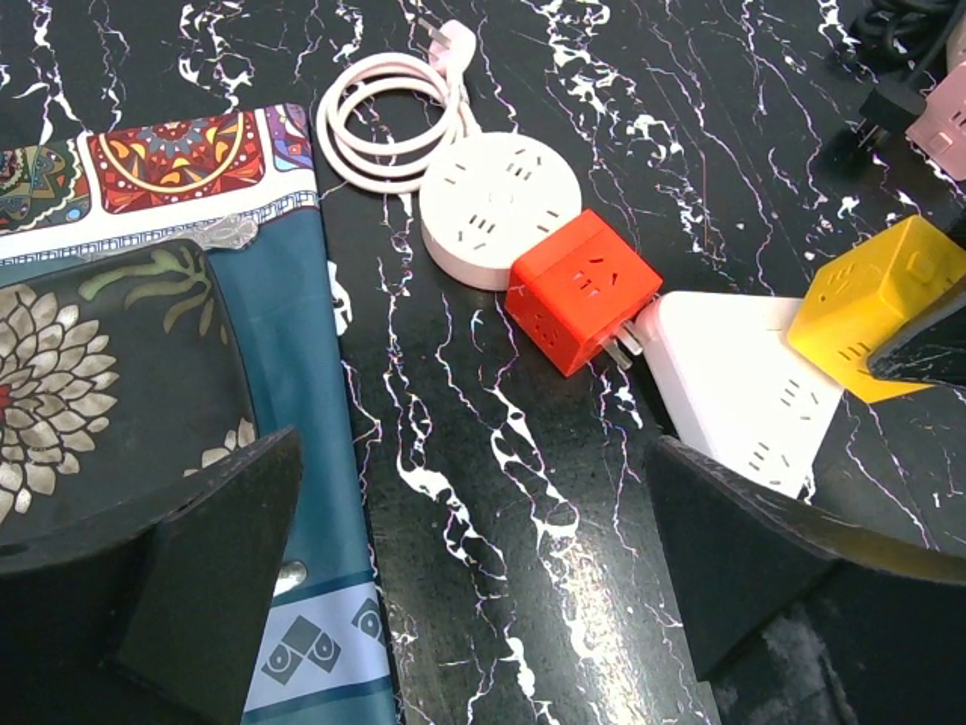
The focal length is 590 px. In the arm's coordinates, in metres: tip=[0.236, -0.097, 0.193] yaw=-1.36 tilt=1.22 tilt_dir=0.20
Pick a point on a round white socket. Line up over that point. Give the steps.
Round white socket: at (498, 192)
Where the gripper would land: (470, 521)
Offset right in the image ≈ 0.014 m
Offset up in the image ≈ 0.193 m
Image right, in the arm's axes = (cos(yaw), sin(yaw)) = (cos(-1.36), sin(-1.36)) = (0.209, -0.978)
Image up, in the arm's axes = (-sin(yaw), cos(yaw)) = (0.978, 0.209)
Move = offset right × image right + offset up × image up = 0.014 × (0.209, -0.978) + 0.193 × (0.978, 0.209) = (0.192, 0.027) m
Goal = tip + move = (0.236, -0.097) + (0.192, 0.027) = (0.428, -0.070) m
Length of the move = √(0.192² + 0.027²) = 0.194 m
Lined up already (within 0.02 m)? 0.194 ≥ 0.02, so no
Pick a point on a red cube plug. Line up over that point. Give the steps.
Red cube plug: at (581, 283)
Where the gripper would land: (470, 521)
Offset right in the image ≈ 0.055 m
Offset up in the image ≈ 0.115 m
Image right, in the arm's axes = (cos(yaw), sin(yaw)) = (cos(-1.36), sin(-1.36)) = (0.209, -0.978)
Image up, in the arm's axes = (-sin(yaw), cos(yaw)) = (0.978, 0.209)
Move = offset right × image right + offset up × image up = 0.055 × (0.209, -0.978) + 0.115 × (0.978, 0.209) = (0.124, -0.030) m
Goal = tip + move = (0.236, -0.097) + (0.124, -0.030) = (0.360, -0.127) m
Length of the move = √(0.124² + (-0.030)²) = 0.128 m
Lined up already (within 0.02 m)? 0.128 ≥ 0.02, so no
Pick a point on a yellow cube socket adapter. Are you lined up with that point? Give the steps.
Yellow cube socket adapter: at (870, 290)
Where the gripper would land: (470, 521)
Offset right in the image ≈ 0.178 m
Offset up in the image ≈ 0.092 m
Image right, in the arm's axes = (cos(yaw), sin(yaw)) = (cos(-1.36), sin(-1.36)) = (0.209, -0.978)
Image up, in the arm's axes = (-sin(yaw), cos(yaw)) = (0.978, 0.209)
Move = offset right × image right + offset up × image up = 0.178 × (0.209, -0.978) + 0.092 × (0.978, 0.209) = (0.127, -0.155) m
Goal = tip + move = (0.236, -0.097) + (0.127, -0.155) = (0.363, -0.252) m
Length of the move = √(0.127² + (-0.155)²) = 0.200 m
Lined up (within 0.02 m)? 0.200 ≥ 0.02, so no
